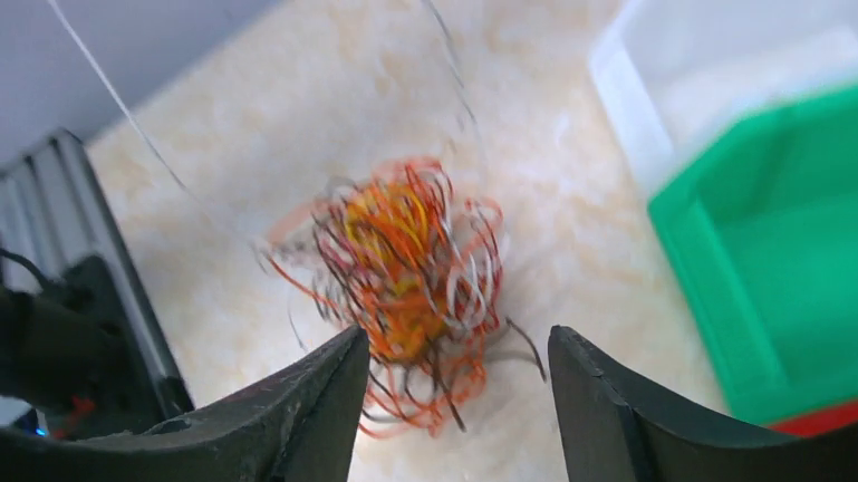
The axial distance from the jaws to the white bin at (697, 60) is 0.231 metres.
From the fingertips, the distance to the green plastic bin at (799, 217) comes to 0.219 metres.
